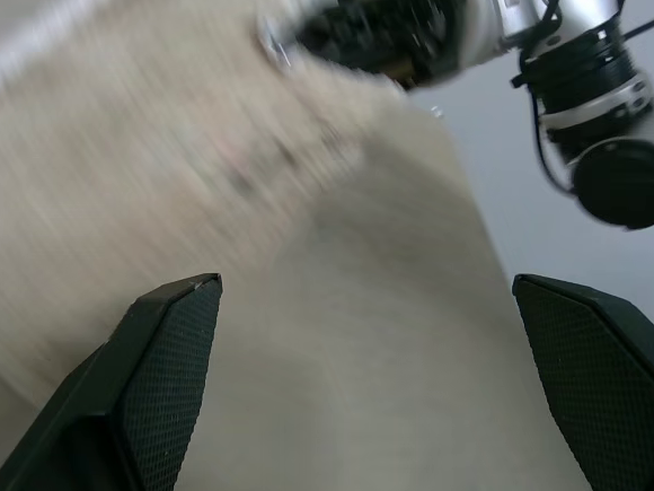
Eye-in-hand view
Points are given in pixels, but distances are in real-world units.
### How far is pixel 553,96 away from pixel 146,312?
about 28.8 centimetres

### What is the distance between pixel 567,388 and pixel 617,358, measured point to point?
about 1.7 centimetres

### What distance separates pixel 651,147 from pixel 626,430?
about 24.9 centimetres

